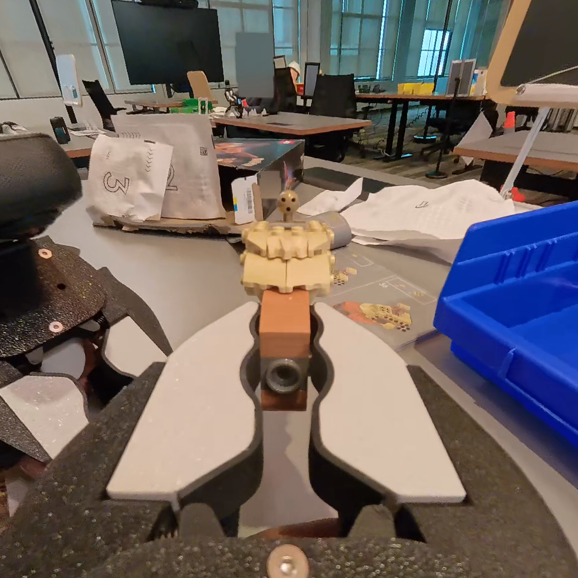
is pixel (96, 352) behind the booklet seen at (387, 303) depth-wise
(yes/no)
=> No.
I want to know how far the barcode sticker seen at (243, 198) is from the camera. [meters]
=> 0.523
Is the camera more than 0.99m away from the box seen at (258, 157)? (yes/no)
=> No.
